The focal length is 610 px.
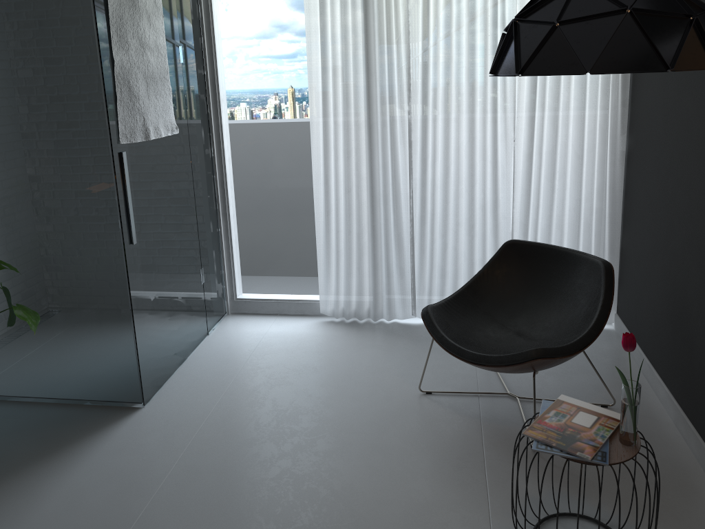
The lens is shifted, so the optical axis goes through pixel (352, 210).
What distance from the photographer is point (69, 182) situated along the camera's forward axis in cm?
282

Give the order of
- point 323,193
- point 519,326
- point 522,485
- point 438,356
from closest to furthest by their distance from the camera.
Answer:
point 522,485
point 519,326
point 438,356
point 323,193

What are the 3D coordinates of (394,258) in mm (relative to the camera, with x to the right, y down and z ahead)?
(265, 308, 3866)

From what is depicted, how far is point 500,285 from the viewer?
10.5 feet

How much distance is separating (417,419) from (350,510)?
0.66 metres

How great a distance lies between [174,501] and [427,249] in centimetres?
207

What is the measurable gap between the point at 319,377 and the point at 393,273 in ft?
2.99

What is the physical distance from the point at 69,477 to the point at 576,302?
238 centimetres

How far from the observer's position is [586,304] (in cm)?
285

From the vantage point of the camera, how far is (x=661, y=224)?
291 centimetres

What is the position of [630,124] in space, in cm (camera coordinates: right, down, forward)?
(156, -48, 340)

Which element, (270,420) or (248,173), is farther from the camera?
(248,173)

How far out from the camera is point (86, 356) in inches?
119

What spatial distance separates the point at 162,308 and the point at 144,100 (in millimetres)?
1086

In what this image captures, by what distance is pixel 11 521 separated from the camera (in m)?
2.28

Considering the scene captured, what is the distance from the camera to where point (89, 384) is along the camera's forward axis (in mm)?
3057

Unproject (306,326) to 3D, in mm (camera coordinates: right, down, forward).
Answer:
(-300, 752, 3921)

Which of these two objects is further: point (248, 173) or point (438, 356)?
point (248, 173)

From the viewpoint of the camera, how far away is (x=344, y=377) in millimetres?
3252

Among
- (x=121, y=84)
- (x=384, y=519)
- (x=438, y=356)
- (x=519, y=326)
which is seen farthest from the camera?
(x=438, y=356)

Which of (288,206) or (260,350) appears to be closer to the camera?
(260,350)

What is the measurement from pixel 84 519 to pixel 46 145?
1.59 m

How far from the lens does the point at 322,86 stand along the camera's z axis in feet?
11.8
